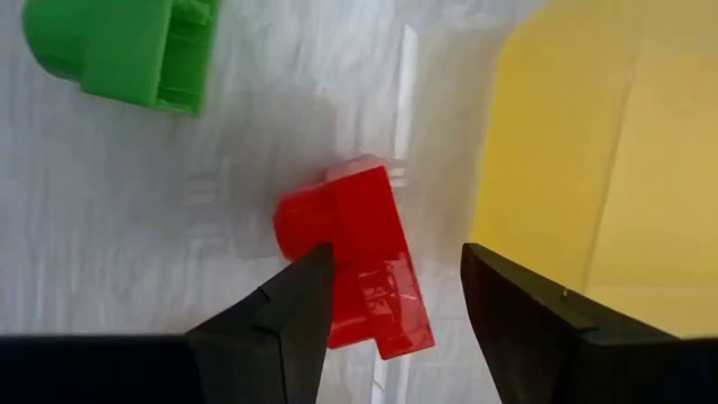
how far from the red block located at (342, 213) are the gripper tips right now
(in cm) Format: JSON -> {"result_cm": 2.2}
